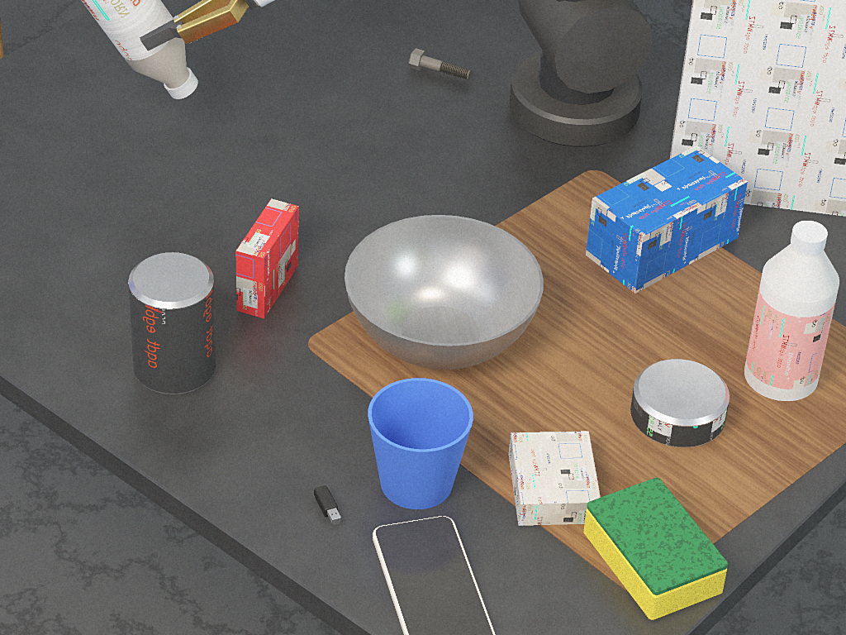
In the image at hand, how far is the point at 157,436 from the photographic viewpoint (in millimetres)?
2028

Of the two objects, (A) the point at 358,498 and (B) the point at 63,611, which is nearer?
(A) the point at 358,498

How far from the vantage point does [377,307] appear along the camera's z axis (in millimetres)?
2138

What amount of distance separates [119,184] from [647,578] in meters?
0.716

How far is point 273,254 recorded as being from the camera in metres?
2.122

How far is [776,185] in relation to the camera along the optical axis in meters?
2.283

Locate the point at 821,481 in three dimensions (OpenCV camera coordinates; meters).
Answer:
(0.347, 0.143, 2.022)

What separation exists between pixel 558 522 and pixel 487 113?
0.579 m

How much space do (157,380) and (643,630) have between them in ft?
1.603

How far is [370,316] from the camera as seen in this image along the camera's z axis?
6.962 feet

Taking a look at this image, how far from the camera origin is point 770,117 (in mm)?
2231

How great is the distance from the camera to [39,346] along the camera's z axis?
210.6 cm

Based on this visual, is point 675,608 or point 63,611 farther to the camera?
point 63,611

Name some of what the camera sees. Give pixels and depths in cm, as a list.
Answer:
- plug (327, 503): 196.2 cm
- box (552, 476): 197.2 cm

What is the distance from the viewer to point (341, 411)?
2.061 metres

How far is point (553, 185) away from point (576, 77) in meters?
0.110

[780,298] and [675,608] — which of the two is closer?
[675,608]

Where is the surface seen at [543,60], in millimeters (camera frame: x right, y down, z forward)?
(122, -260, 2355)
